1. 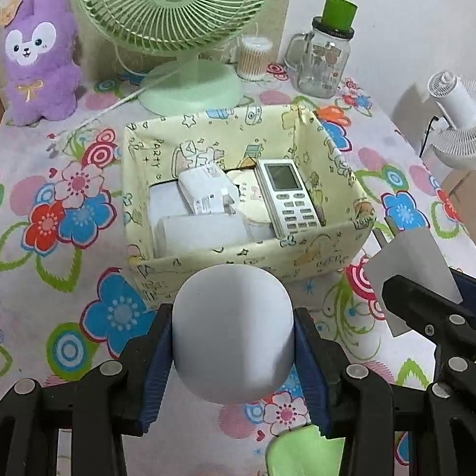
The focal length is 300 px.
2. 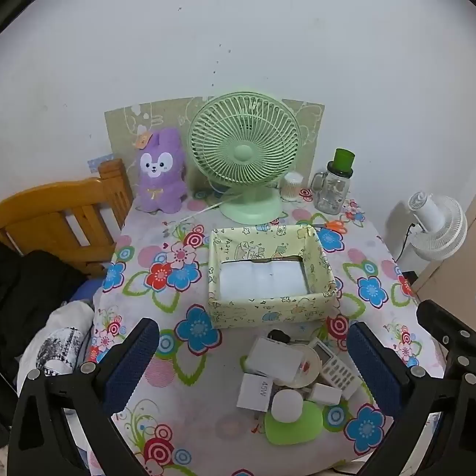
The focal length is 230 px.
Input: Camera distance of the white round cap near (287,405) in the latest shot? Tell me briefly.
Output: Approximately 276 mm.
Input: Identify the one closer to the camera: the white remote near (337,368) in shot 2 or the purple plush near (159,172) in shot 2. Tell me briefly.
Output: The white remote is closer.
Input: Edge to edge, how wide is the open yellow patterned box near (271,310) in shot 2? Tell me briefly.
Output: I'd put it at 199 mm.
